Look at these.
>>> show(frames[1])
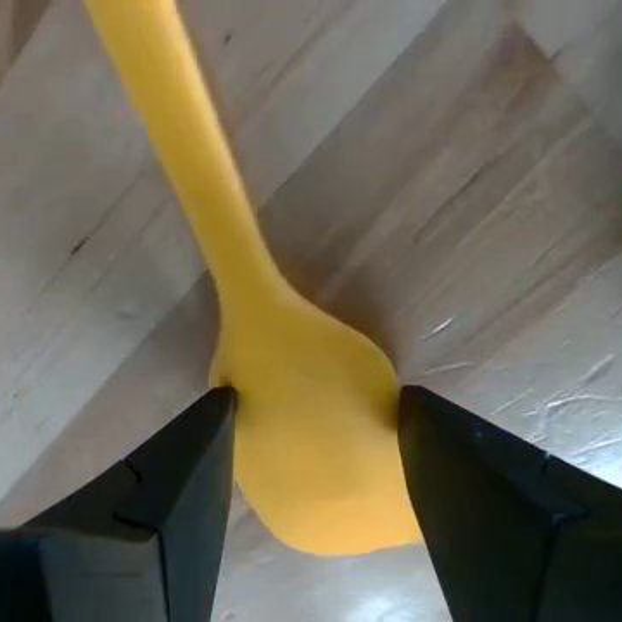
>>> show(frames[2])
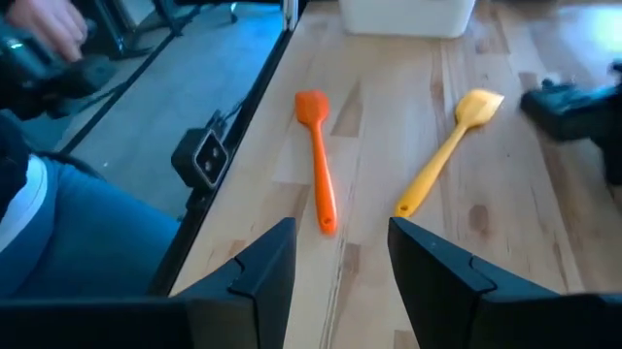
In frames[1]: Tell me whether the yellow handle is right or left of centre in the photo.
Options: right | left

left

